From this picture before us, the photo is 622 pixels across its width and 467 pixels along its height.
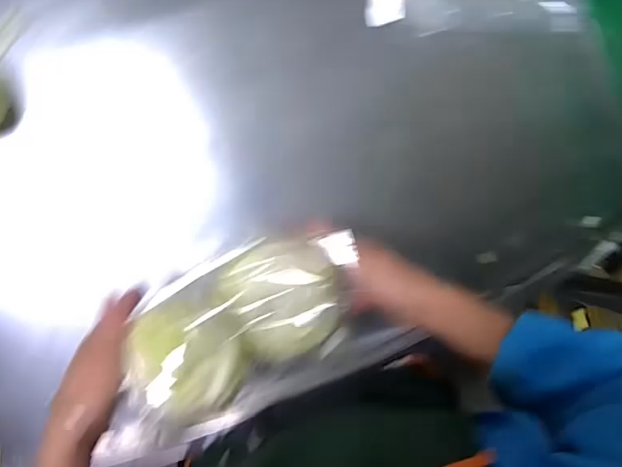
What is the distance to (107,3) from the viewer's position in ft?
1.51

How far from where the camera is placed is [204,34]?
19.18 inches

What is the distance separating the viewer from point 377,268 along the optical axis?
39.2 cm

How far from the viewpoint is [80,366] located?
0.34 m

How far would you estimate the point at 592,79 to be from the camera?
1.821 ft

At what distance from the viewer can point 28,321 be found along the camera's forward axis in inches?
20.22

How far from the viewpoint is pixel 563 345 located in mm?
351

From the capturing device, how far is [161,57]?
493 mm

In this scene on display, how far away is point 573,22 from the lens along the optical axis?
20.82 inches
